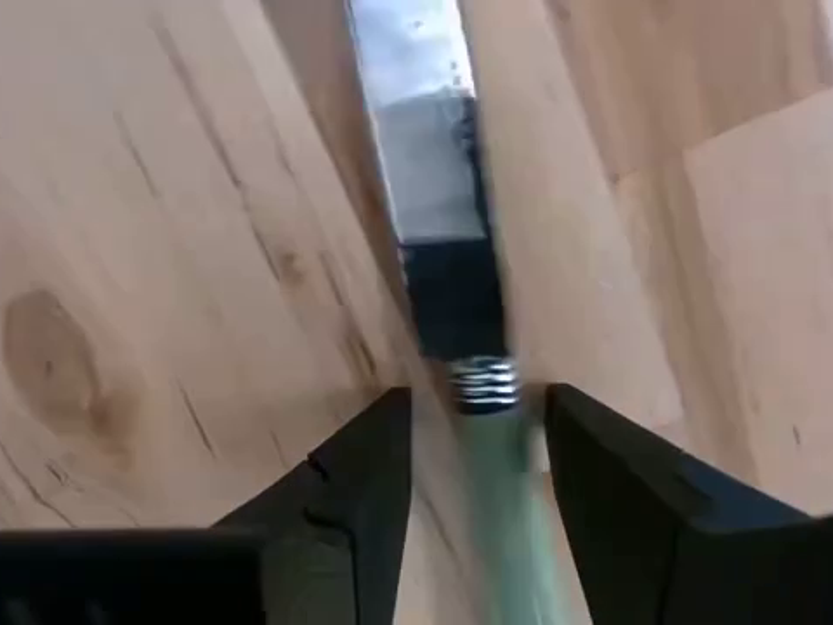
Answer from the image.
> Figure out whether the green-handled knife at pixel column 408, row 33 lies left or right of the hand.
left
> Give the vertical distance between the gripper's pointing direction and the green-handled knife in the hand-mounted camera view. A rough figure will do.
up: 3 inches
